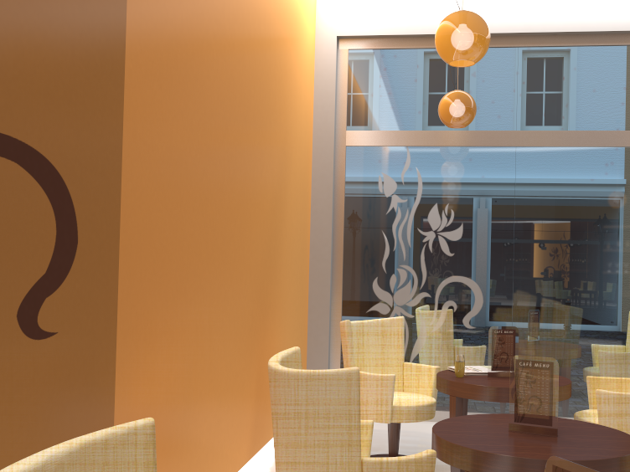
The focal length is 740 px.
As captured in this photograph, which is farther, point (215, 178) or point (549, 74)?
point (549, 74)

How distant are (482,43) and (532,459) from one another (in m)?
2.20

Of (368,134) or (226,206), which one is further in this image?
(368,134)

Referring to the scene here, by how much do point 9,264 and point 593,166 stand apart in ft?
18.1

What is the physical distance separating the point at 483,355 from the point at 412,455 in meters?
3.98

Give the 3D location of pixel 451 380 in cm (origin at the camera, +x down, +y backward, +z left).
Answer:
(92, -466, -86)

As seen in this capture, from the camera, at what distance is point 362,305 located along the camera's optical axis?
6.80 metres

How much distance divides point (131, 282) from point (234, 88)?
1.73 meters

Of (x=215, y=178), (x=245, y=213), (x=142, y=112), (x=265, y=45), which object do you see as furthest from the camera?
(x=265, y=45)

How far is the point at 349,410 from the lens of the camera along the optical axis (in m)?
2.69

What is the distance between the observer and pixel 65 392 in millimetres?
2483

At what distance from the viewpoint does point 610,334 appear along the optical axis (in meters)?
6.42

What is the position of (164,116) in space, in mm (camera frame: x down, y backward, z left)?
(-524, -3304, 659)

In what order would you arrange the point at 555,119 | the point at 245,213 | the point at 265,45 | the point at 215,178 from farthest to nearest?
1. the point at 555,119
2. the point at 265,45
3. the point at 245,213
4. the point at 215,178

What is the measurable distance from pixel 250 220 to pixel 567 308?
10.7 ft

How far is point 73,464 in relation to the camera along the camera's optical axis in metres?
1.58

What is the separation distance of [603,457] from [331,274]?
4176mm

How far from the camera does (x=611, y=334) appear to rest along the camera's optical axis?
21.0ft

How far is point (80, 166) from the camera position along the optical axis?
256cm

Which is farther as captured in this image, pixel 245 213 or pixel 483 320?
pixel 483 320

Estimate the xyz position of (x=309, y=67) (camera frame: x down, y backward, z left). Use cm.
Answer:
(-150, -665, 5)

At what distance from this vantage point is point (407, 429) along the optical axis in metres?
6.29

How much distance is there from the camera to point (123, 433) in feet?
5.54
